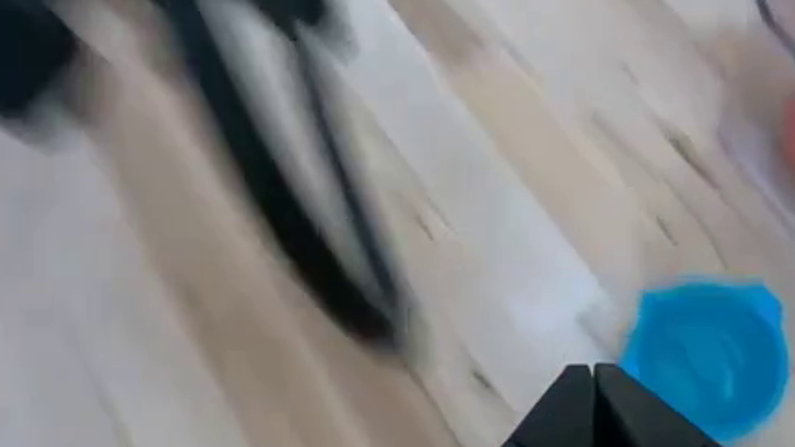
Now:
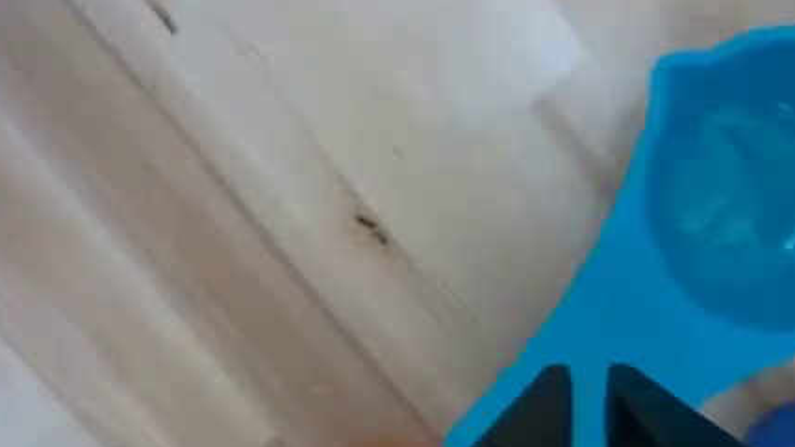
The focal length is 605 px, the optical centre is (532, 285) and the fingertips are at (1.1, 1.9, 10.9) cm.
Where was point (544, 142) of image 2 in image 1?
[582, 337]
